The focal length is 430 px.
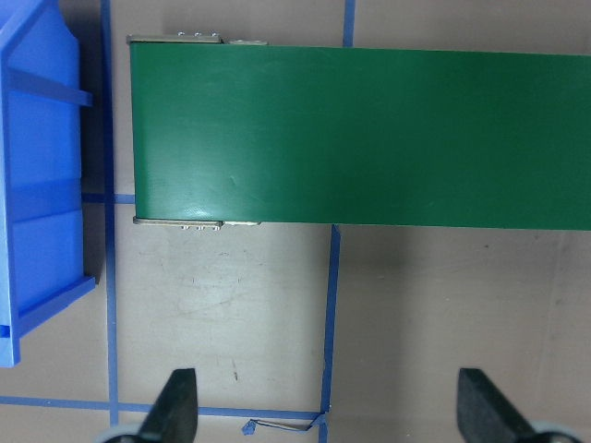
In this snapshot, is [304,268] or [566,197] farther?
[304,268]

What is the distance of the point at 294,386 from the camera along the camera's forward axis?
1.584 ft

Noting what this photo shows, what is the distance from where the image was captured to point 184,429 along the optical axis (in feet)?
0.425

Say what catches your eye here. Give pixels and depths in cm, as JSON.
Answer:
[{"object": "green conveyor belt", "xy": [369, 138], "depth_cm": 37.3}, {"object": "blue bin", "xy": [37, 185], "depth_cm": 36.6}, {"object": "brown paper table", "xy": [462, 305], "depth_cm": 46.7}]

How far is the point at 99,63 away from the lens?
431mm

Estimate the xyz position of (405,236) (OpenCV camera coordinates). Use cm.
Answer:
(11.5, 1.4, 45.6)

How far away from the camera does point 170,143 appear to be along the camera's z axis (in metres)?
0.375

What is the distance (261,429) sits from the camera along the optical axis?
0.491 metres

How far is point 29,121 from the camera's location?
34.6 centimetres

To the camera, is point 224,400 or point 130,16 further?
point 224,400

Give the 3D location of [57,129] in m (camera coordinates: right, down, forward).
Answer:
(-0.220, -0.086, 0.391)

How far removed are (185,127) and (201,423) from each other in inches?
13.16

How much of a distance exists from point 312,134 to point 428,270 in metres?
0.201

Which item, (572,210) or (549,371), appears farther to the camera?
(549,371)

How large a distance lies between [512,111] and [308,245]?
0.229 meters

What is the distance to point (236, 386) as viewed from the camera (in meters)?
0.483

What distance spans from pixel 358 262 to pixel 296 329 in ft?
0.330

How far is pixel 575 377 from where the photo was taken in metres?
0.479
